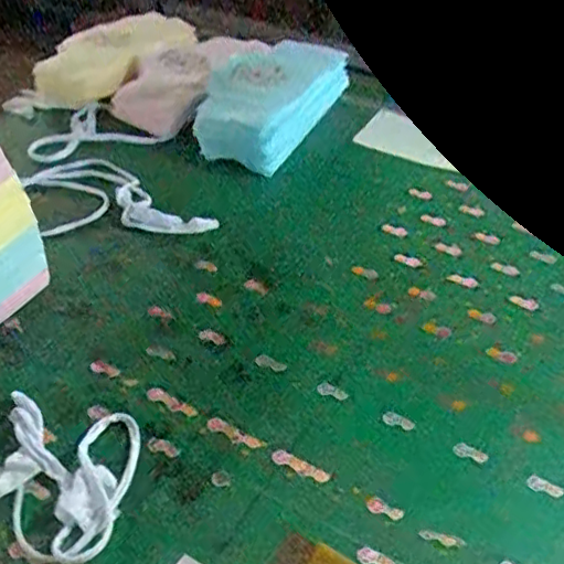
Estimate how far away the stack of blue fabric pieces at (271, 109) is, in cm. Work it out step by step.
Opposite edges: (206, 87), (347, 87)
Real span ≈ 23.0 cm
Span in pixels = 347 − 206 = 141 px
Focal length ≈ 660 px
Depth = focal length × real span / span in pixels = 660 × 23.0 / 141 = 107.7 cm
